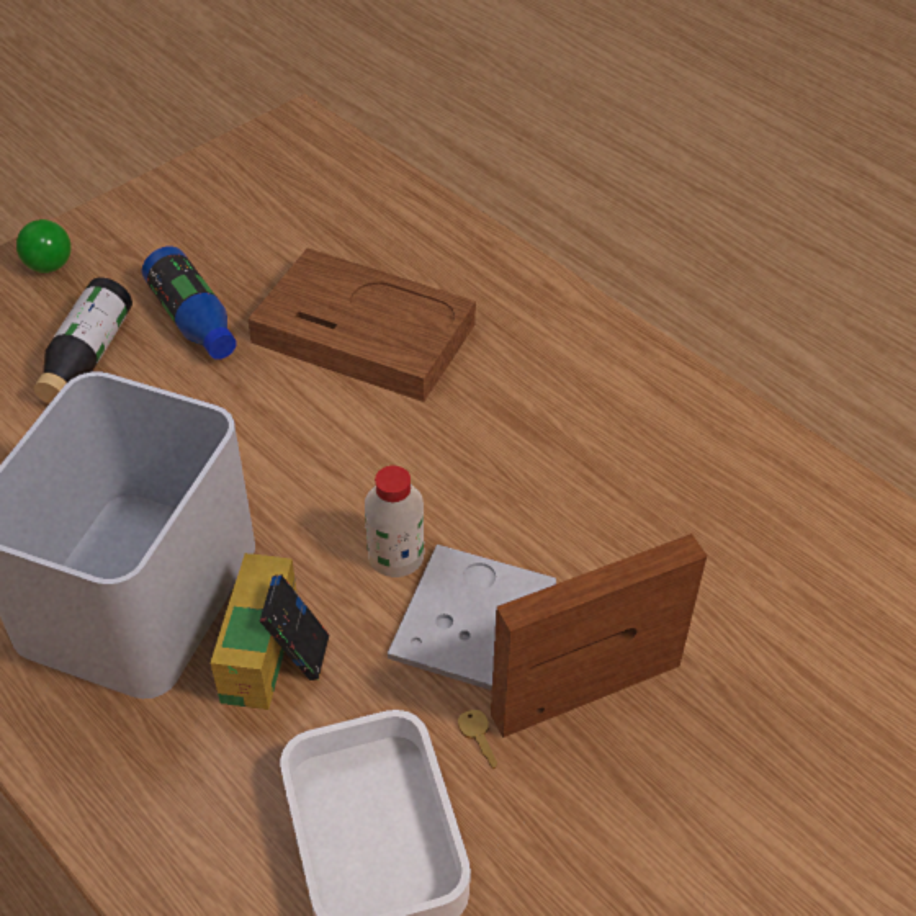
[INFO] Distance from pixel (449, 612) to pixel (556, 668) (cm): 14
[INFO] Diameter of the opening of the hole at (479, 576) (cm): 3
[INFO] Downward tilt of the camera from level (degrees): 49
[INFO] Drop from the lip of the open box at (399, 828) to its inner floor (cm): 3
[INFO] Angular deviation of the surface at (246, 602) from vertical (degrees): 90
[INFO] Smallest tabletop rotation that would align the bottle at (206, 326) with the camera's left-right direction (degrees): 58
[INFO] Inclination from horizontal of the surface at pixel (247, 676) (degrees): 89
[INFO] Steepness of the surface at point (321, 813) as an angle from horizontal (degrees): 0
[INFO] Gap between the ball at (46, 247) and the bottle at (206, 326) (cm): 9
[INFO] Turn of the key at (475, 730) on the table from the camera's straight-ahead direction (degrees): 23
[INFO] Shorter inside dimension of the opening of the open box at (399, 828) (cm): 10
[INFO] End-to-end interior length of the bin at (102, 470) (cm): 18
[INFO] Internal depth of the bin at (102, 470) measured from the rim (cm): 16
